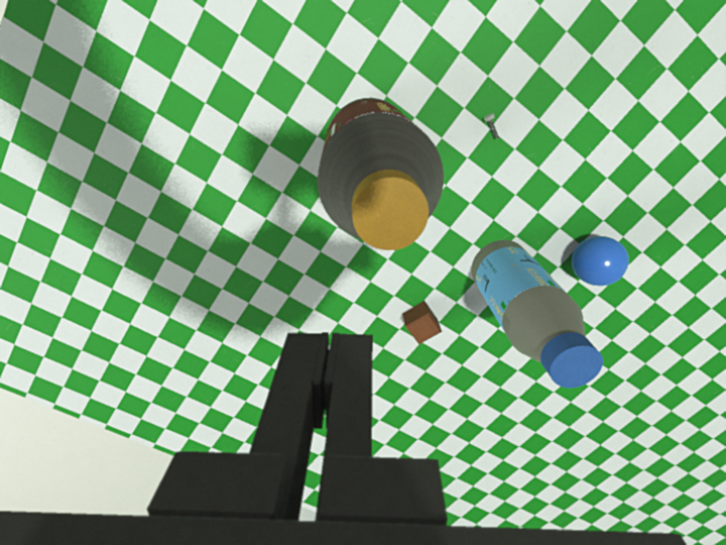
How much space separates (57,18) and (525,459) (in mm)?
559

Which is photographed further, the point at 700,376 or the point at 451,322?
the point at 700,376

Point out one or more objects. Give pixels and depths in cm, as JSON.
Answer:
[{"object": "bolt", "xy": [491, 123], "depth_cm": 30.1}, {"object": "bottle", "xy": [385, 192], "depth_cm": 16.1}, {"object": "block", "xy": [421, 322], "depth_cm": 35.2}, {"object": "ball", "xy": [600, 260], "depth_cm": 31.9}]

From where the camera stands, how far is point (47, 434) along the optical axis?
150.3 centimetres

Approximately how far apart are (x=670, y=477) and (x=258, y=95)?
59.4cm

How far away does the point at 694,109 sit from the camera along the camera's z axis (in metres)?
0.306

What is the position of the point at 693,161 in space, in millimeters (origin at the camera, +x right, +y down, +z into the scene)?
(253, -85, 324)

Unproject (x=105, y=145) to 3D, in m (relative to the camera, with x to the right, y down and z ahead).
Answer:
(-0.184, -0.090, 0.301)

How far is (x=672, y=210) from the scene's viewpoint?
341mm

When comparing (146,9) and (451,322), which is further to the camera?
(451,322)

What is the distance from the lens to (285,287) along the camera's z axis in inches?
14.09

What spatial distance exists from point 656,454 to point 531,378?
19.8cm

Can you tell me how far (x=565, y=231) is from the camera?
1.133ft

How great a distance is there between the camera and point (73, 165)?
30.6cm

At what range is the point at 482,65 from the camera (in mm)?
288

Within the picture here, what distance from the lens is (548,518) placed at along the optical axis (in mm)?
515

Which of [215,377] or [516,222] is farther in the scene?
[215,377]

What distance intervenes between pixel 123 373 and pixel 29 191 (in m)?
0.175
